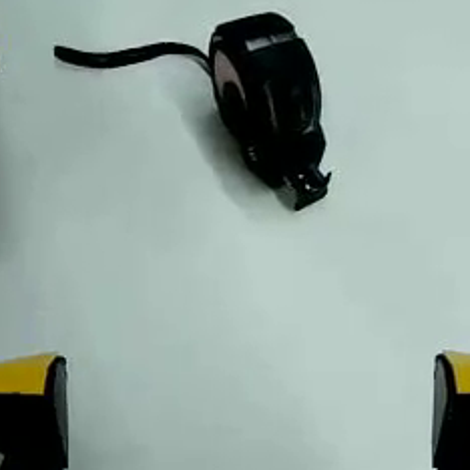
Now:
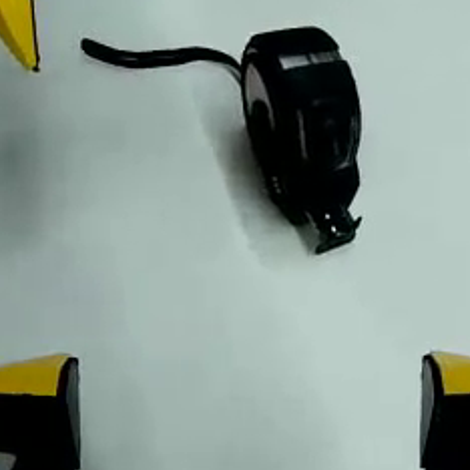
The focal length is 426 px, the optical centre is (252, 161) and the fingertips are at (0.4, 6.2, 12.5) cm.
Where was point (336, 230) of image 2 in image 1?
[310, 188]
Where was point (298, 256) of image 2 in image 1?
[279, 214]
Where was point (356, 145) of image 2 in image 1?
[318, 111]
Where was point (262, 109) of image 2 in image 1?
[233, 89]
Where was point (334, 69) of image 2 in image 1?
[292, 46]
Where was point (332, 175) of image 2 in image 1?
[300, 139]
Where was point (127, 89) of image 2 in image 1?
[101, 88]
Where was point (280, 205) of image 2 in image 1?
[257, 173]
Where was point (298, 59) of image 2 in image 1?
[260, 41]
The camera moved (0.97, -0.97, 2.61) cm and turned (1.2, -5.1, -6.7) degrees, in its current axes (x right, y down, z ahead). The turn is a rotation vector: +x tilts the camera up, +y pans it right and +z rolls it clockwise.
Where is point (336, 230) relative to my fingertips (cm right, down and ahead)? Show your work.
In image 1: (310, 188)
Lens distortion: too large to triangulate
Depth by eye ≈ 21.4 cm
Right of the camera ≈ 4.3 cm
Down from the camera ≈ 3.6 cm
Offset = (right, down, depth) - fingertips = (4.3, 3.6, 21.4) - (0.4, 6.2, 12.5) = (3.9, -2.6, 8.9) cm
Would closing now pinch that exact spot? no
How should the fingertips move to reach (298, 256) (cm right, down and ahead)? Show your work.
In image 1: (279, 214)
Lens distortion: small
With the camera's turn undone = (279, 214) rotated by (-1.2, 5.1, 6.7) degrees = (310, 229)
Disparity in y = 229 - 256 = -27 px
Pixels from centre = 229 - 161 = 68 px
Depth = (focal length * move down - pixels from centre * move ahead) / disparity = (426 * (-0.97) - 68 * 2.61) / (-27) = (-413.22 - 177.48) / (-27) = -590.7 / (-27) = 21.9 cm
Right of the camera = (x - centre x) * depth / focal length = (298 - 252) * 21.9 / 426 = 2.4 cm
Down from the camera = (y - centre y) * depth / focal length = (256 - 161) * 21.9 / 426 = 4.9 cm
Offset = (right, down, depth) - fingertips = (2.4, 4.9, 21.9) - (0.4, 6.2, 12.5) = (2.0, -1.3, 9.4) cm
Would closing now pinch that exact spot? no
